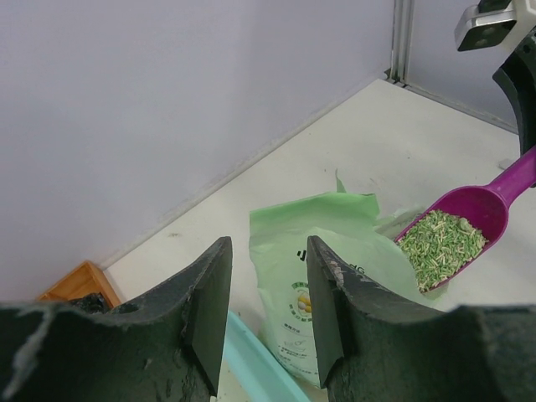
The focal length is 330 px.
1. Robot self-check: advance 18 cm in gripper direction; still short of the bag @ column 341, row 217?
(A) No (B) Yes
A
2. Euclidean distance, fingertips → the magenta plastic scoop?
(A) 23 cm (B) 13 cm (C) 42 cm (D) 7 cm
A
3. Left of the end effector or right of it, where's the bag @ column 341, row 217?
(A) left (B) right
B
